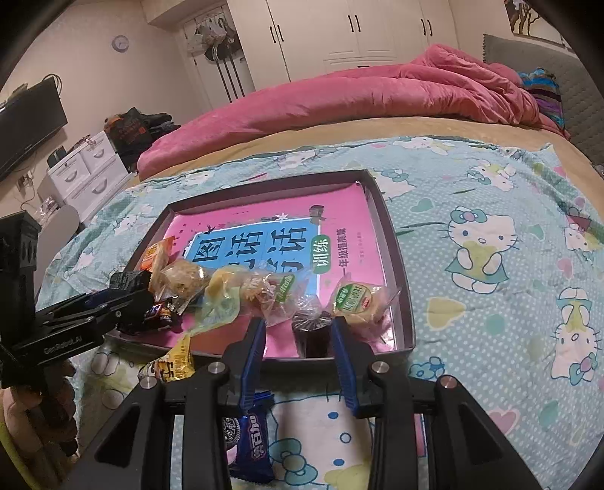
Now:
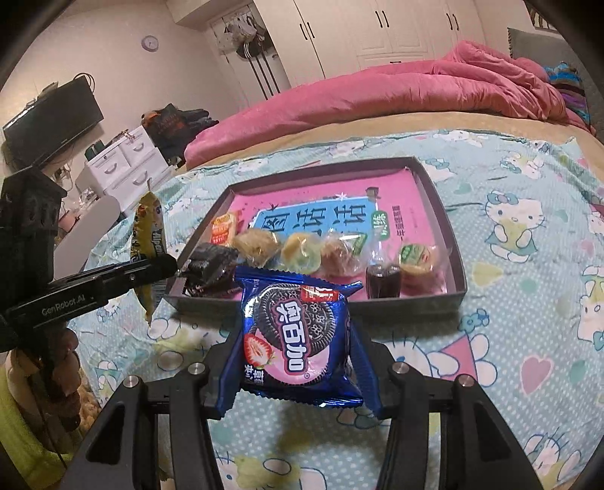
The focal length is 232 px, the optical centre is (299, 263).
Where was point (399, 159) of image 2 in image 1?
[351, 172]
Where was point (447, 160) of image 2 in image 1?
[406, 171]
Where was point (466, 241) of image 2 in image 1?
[422, 271]
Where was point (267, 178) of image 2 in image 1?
[208, 195]
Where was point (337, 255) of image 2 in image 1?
[260, 300]
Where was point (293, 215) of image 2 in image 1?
[228, 239]
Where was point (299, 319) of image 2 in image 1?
hidden
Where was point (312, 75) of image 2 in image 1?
[277, 79]
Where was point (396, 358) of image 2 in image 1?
[330, 414]
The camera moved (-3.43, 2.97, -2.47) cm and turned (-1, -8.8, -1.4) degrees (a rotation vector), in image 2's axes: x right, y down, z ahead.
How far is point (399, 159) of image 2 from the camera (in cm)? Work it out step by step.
In image 1: (351, 172)
Lens distortion: too large to triangulate
Depth ~ 28.3 cm
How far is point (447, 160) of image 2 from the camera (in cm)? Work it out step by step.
In image 1: (406, 171)
Lens distortion: too large to triangulate
Depth ~ 28.7 cm
